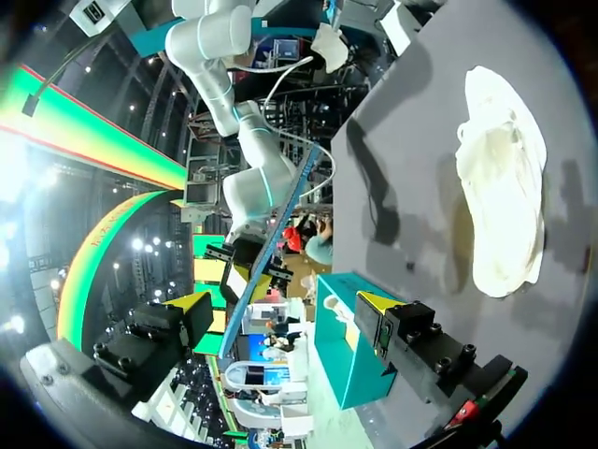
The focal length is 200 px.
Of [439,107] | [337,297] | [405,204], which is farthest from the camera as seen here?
[337,297]

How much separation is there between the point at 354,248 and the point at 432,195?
1.376 feet

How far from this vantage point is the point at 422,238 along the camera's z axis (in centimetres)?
34.6

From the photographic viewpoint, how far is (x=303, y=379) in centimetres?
424.1

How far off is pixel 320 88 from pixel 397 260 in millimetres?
1972

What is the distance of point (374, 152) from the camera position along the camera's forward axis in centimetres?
53.8

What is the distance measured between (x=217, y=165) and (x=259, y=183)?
2.159 metres

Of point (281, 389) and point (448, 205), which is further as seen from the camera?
point (281, 389)

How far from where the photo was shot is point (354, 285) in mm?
557

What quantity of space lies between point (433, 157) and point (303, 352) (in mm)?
5458

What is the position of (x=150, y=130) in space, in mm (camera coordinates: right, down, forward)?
(-4007, -2641, 4067)

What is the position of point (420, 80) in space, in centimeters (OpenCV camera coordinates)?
(27.6, -31.0, 27.5)

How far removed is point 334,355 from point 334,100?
265.5 centimetres

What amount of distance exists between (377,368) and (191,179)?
2586mm

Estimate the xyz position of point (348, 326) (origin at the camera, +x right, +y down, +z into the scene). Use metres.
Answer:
(0.220, 0.408, 0.686)

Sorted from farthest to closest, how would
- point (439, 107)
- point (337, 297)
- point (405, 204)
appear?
1. point (337, 297)
2. point (405, 204)
3. point (439, 107)

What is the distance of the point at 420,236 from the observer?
35.4cm

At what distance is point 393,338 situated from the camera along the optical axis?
6.2 cm

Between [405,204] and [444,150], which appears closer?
[444,150]

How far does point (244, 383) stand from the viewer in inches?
177.59

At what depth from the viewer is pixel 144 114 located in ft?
12.232

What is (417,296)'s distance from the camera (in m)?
0.345

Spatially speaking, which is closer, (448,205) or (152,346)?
(152,346)
